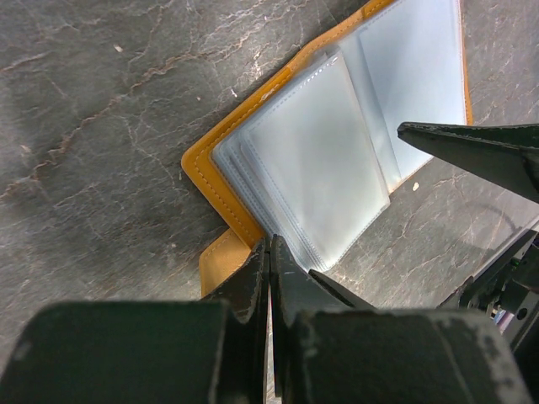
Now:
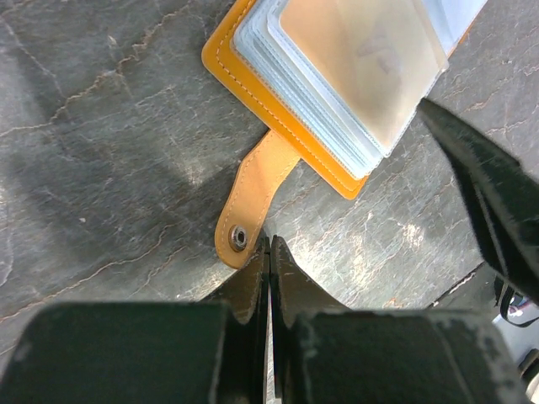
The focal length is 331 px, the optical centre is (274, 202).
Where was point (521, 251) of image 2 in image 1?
moved
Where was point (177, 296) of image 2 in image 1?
hidden
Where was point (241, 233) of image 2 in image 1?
hidden
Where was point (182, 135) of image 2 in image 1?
[108, 228]
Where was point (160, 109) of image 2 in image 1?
[82, 207]
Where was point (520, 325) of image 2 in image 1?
hidden
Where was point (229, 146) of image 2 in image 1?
[161, 233]
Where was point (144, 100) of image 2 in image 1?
[64, 201]
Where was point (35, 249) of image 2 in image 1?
out of view
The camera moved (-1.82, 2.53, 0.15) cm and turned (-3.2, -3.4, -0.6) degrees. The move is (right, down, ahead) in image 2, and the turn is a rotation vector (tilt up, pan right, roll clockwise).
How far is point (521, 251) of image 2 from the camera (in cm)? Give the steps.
In image 1: it moved, so can't triangulate
Estimated depth ≈ 9.1 cm
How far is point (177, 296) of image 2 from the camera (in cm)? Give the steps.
In image 1: hidden, so can't triangulate
Estimated depth ≈ 13.5 cm
